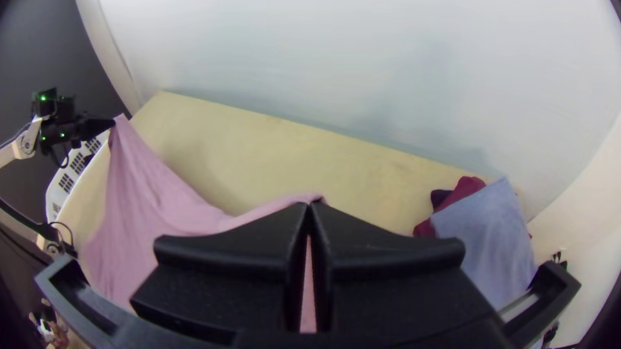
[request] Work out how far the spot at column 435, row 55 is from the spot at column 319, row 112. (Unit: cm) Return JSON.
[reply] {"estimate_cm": 29.5}
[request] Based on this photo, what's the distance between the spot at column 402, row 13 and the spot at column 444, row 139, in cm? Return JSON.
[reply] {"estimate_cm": 28.5}
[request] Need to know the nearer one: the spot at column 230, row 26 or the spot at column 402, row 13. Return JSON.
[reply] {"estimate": "spot at column 402, row 13"}
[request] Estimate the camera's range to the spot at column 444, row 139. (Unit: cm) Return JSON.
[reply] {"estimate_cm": 43.0}
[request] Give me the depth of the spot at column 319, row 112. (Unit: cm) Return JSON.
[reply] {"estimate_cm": 52.6}
